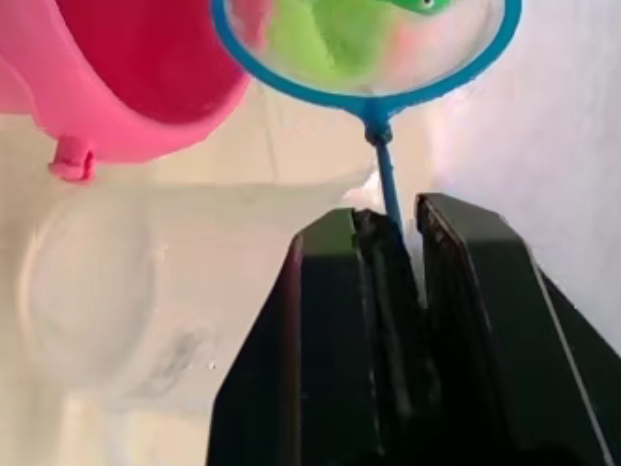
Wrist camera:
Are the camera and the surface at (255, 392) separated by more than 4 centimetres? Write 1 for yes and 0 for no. 1
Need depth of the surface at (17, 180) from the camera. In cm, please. 24.8 centimetres
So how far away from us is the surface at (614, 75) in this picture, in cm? 64.1 centimetres
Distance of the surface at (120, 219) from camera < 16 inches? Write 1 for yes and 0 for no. 1
